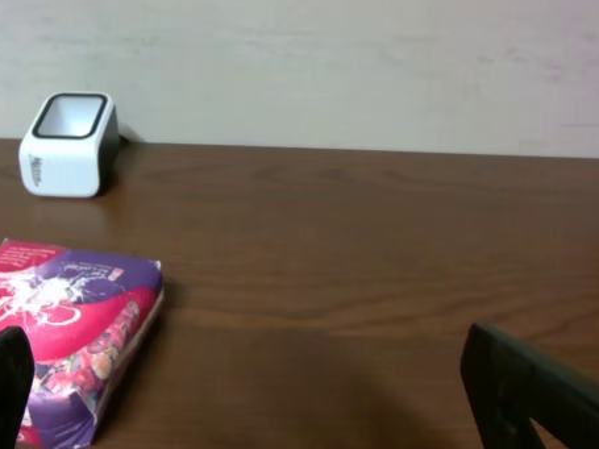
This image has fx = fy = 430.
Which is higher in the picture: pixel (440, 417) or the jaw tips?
the jaw tips

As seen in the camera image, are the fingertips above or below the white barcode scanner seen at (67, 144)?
below

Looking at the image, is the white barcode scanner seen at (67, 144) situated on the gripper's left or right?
left

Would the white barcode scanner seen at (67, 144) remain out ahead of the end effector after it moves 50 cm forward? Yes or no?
no

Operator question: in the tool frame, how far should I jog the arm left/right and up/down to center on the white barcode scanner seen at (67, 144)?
left by 18.6 cm and down by 5.2 cm

